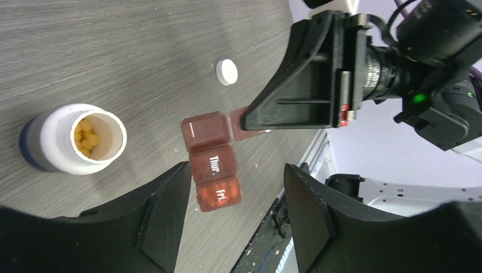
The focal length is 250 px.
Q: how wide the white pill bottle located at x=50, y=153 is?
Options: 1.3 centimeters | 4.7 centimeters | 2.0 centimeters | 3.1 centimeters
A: 4.7 centimeters
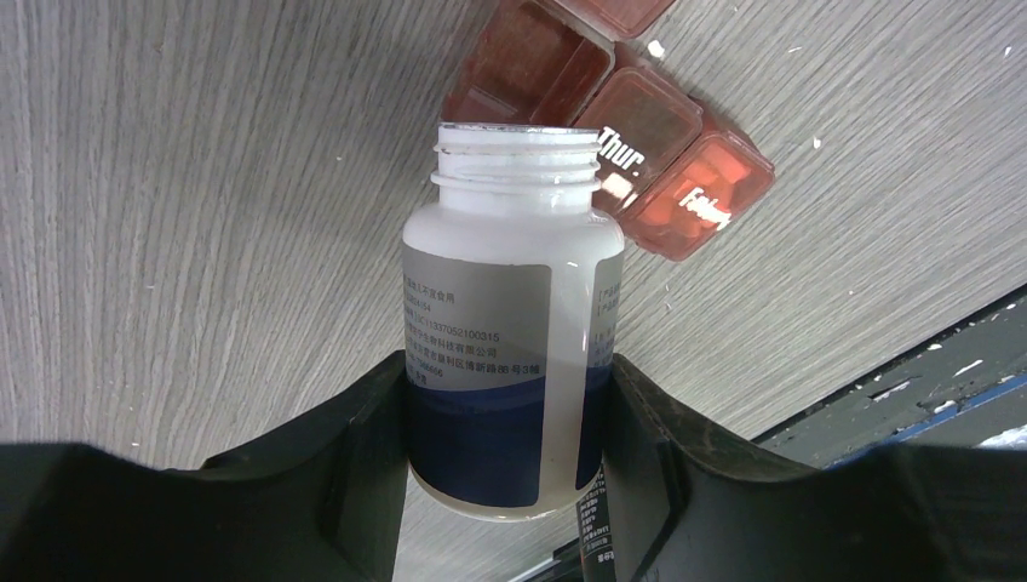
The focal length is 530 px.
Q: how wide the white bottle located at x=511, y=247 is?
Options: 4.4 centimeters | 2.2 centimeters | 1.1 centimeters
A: 4.4 centimeters
